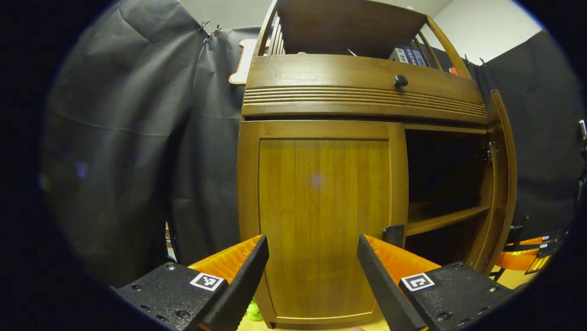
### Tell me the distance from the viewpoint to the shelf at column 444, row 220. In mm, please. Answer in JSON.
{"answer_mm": 223}

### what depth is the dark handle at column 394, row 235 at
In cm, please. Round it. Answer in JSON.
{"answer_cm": 22}

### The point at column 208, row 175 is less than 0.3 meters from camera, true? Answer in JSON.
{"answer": false}

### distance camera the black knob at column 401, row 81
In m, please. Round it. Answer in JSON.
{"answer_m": 0.23}

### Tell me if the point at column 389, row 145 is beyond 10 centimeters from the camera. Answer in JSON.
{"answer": true}

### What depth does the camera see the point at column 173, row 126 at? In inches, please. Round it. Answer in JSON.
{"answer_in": 18}

